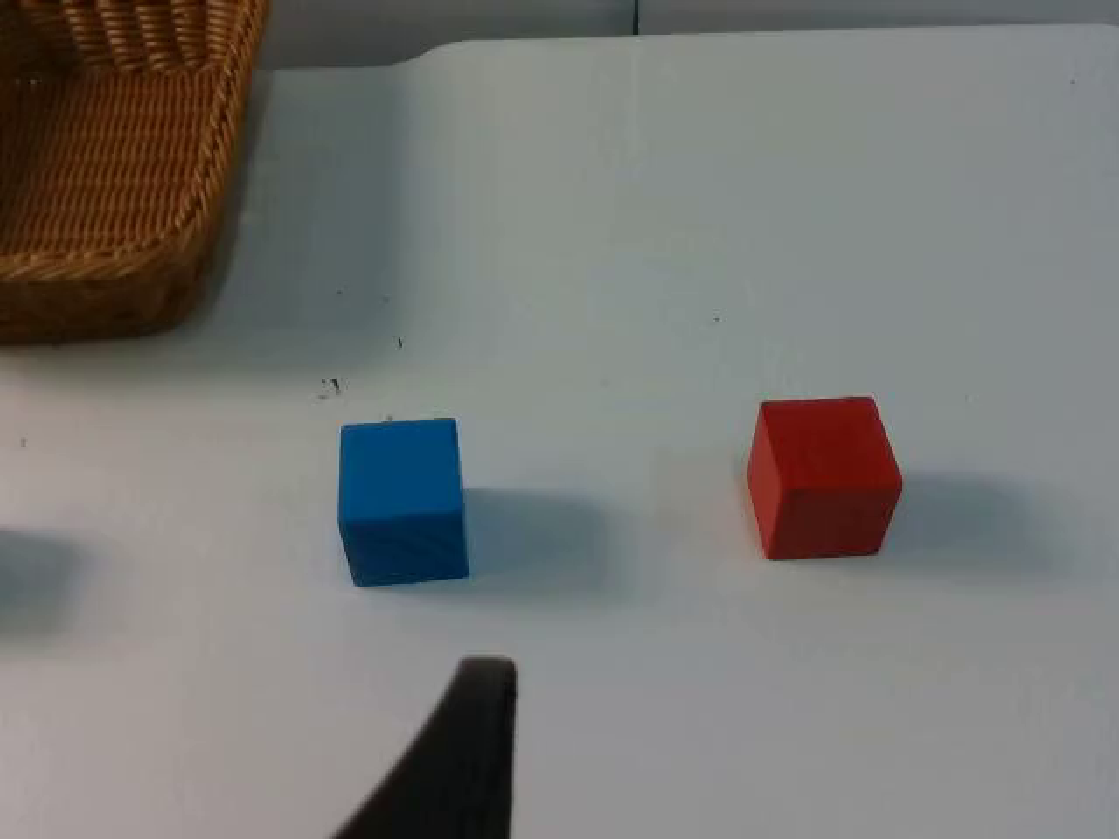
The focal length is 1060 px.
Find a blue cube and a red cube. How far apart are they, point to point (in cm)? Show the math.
Blue cube: at (403, 500), depth ≈ 42.0 cm
Red cube: at (824, 476), depth ≈ 42.5 cm
Offset across the image ≈ 16.7 cm
Depth offset = 42.5 − 42.0 = 0.5 cm
Straight-line distance = √(offset across the image² + depth offset²) = √(16.7² + 0.5²) = 16.7 cm
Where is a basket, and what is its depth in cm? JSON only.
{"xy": [123, 194], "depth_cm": 62.7}
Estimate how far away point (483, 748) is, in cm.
9.4
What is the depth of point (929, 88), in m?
0.699
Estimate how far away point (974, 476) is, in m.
0.489
